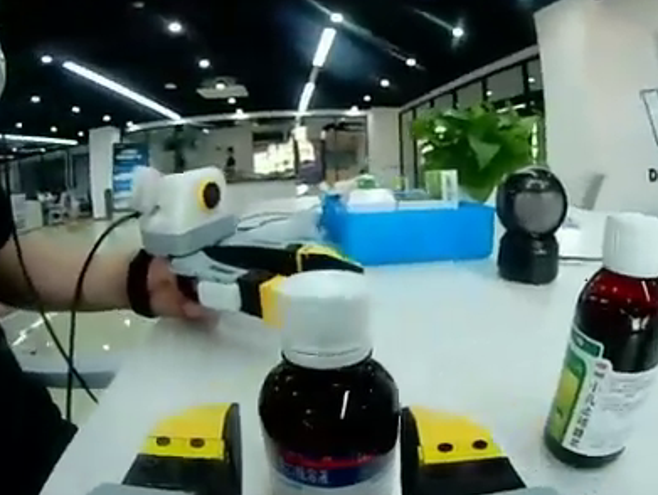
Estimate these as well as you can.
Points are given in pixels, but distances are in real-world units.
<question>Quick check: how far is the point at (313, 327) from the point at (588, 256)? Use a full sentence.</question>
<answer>Measured in 3D, the distance from the point at (313, 327) to the point at (588, 256) is 544 millimeters.</answer>
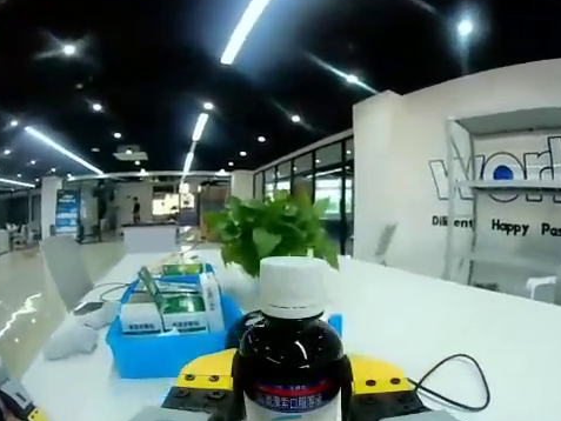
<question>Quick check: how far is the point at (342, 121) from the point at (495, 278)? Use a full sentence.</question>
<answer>Measured in 3D, the distance from the point at (342, 121) to the point at (495, 278) is 3490 millimeters.</answer>
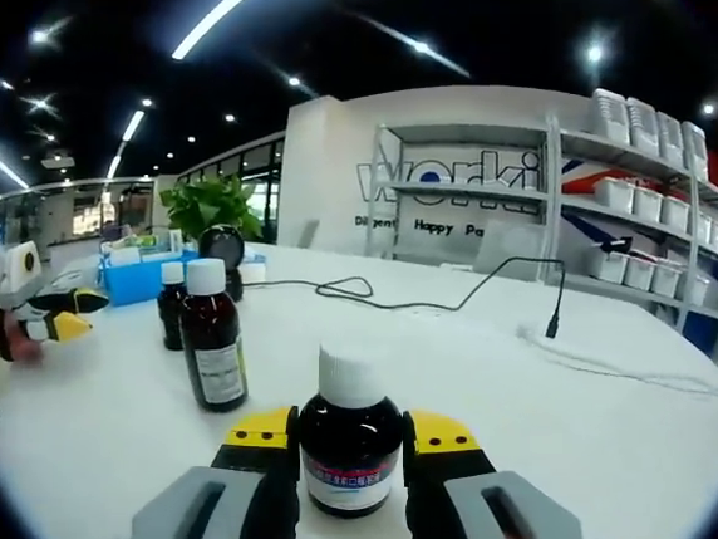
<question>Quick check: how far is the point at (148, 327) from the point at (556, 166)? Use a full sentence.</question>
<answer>Measured in 3D, the distance from the point at (148, 327) to the point at (556, 166) is 2212 millimeters.</answer>
